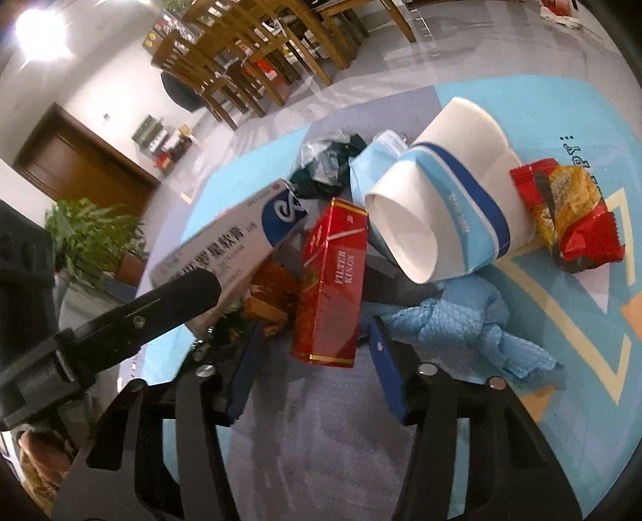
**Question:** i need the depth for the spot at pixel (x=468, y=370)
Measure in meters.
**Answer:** about 0.111 m

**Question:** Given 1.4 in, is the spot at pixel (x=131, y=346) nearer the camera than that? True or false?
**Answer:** false

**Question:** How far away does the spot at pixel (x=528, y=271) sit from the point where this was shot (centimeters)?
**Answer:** about 11.1 cm

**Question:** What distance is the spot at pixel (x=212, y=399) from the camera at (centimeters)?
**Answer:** about 6.3 cm

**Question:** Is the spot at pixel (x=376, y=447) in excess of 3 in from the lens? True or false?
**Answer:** true

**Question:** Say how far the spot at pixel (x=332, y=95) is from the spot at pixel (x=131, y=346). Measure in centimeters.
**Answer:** about 133.8 cm

